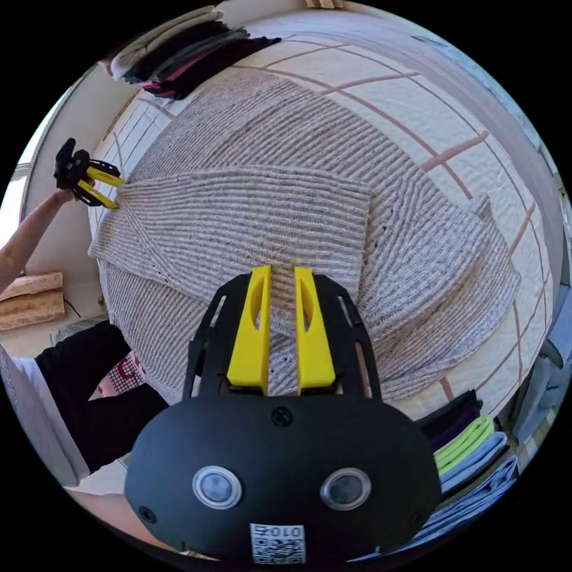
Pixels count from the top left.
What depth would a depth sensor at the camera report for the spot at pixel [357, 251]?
0.118 m
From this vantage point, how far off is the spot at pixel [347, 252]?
0.119 m
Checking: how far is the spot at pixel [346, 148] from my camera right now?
0.099 m
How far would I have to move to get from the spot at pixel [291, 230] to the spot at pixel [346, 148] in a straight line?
0.085 m
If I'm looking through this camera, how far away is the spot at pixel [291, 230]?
0.120 m
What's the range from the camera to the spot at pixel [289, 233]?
0.121 m
